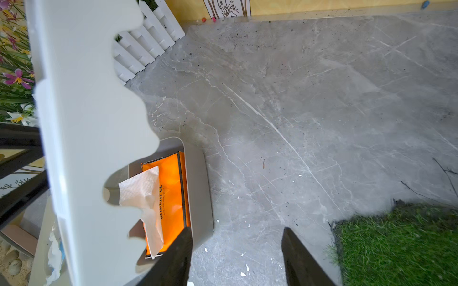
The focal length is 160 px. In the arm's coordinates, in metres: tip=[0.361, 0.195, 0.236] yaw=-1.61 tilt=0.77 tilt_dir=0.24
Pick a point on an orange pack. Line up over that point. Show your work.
Orange pack: at (174, 209)
Where the gripper would land: (265, 205)
Offset right in the picture ~ -0.147 m
Offset up in the picture ~ -0.005 m
Picture right, in the arm's axes = (cos(yaw), sin(yaw)) = (cos(-1.61), sin(-1.61)) = (-0.039, -0.999)
Picture up, in the arm's axes = (-sin(yaw), cos(yaw)) = (0.999, -0.039)
Move = offset right * picture right + offset up * picture up = -0.147 * (-0.039, -0.999) + (-0.005) * (0.999, -0.039) = (0.001, 0.147) m
New position = tip + move = (0.361, 0.195) + (0.001, 0.147) = (0.362, 0.342) m
Length of the move = sqrt(0.001**2 + 0.147**2) = 0.147 m
Lined up to begin with (within 0.02 m)? 0.147 >= 0.02, so no
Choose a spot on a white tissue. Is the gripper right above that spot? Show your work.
White tissue: at (139, 190)
Where the gripper would land: (265, 205)
Offset right in the picture ~ -0.192 m
Offset up in the picture ~ 0.023 m
Picture right, in the arm's axes = (cos(yaw), sin(yaw)) = (cos(-1.61), sin(-1.61)) = (-0.039, -0.999)
Picture up, in the arm's axes = (-sin(yaw), cos(yaw)) = (0.999, -0.039)
Move = offset right * picture right + offset up * picture up = -0.192 * (-0.039, -0.999) + 0.023 * (0.999, -0.039) = (0.030, 0.191) m
New position = tip + move = (0.361, 0.195) + (0.030, 0.191) = (0.391, 0.386) m
Length of the move = sqrt(0.030**2 + 0.191**2) = 0.193 m
Lined up (within 0.02 m)? 0.193 >= 0.02, so no
